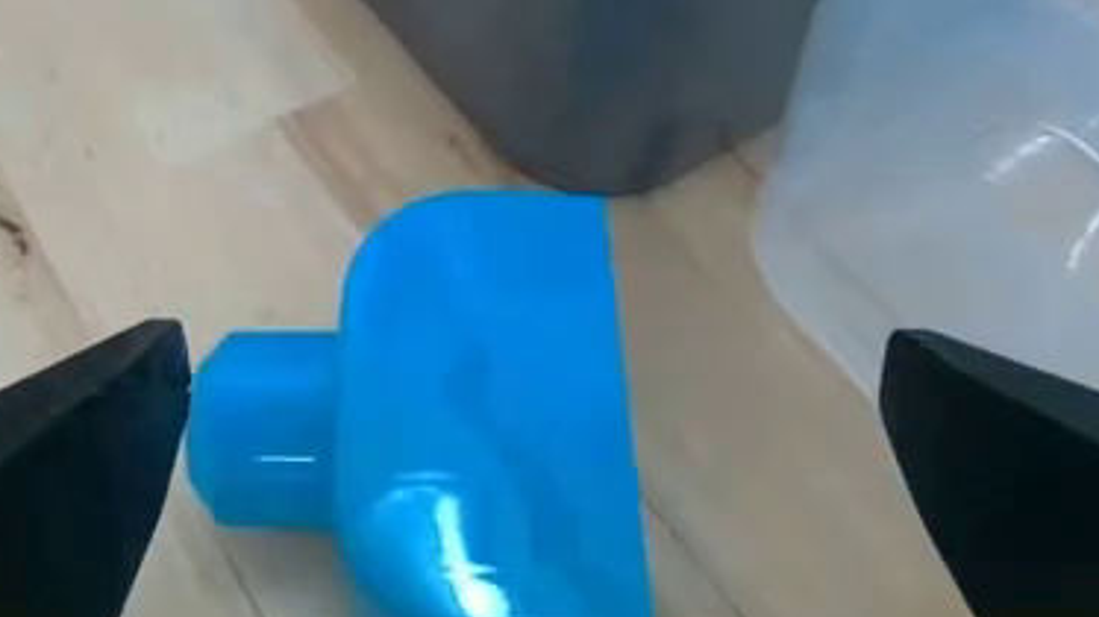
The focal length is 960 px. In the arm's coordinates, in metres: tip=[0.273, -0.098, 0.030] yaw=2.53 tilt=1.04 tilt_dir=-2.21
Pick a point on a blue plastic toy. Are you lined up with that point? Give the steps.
Blue plastic toy: pixel (421, 433)
Going straight down, the gripper lands at: (527, 422)
Error right in the image ≈ -0.014 m
Error up in the image ≈ -0.001 m
Image right, in the arm's axes = (cos(yaw), sin(yaw)) = (cos(2.53), sin(2.53)) = (-0.819, 0.574)
Image up, in the arm's axes = (-sin(yaw), cos(yaw)) = (-0.574, -0.819)
Move = error right × image right + error up × image up = -0.014 × (-0.819, 0.574) + (-0.001) × (-0.574, -0.819) = (0.012, -0.007) m
Target = tip + move = (0.273, -0.098) + (0.012, -0.007) = (0.285, -0.105) m
Distance to move = √(0.012² + (-0.007)²) = 0.014 m
Lined up (within 0.02 m)? 0.014 < 0.02, so yes
